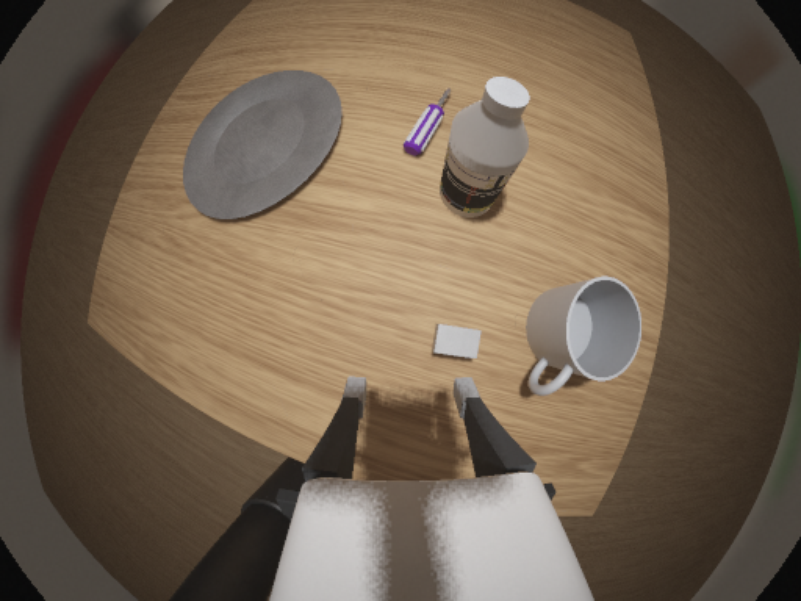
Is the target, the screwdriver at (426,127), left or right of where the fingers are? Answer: Right
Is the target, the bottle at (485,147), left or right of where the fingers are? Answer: Right
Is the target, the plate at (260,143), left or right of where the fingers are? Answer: Left
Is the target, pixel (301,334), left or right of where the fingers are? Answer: Left
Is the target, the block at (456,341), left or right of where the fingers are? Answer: Right
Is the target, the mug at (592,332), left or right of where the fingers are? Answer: Right
